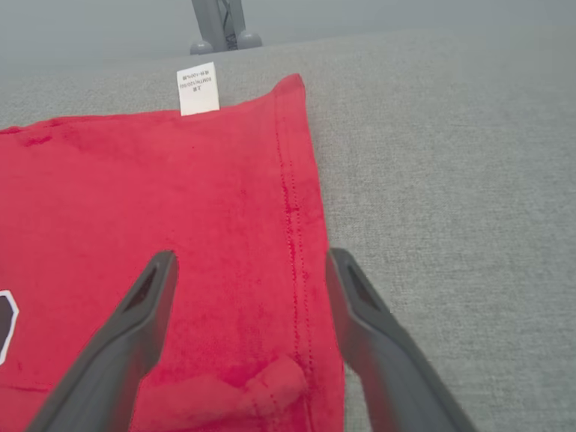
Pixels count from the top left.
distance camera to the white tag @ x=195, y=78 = 231 millimeters
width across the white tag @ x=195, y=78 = 24 millimeters
